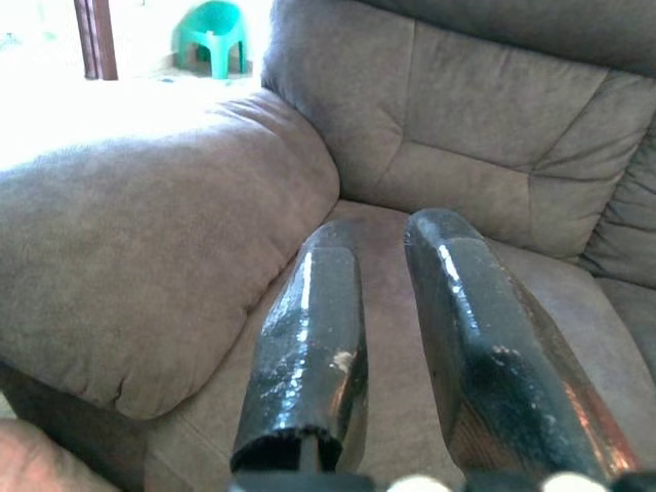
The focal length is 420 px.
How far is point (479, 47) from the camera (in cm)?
67.8
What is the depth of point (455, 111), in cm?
68.7
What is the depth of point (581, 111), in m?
0.671
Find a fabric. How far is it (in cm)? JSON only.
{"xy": [516, 138], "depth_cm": 68.5}
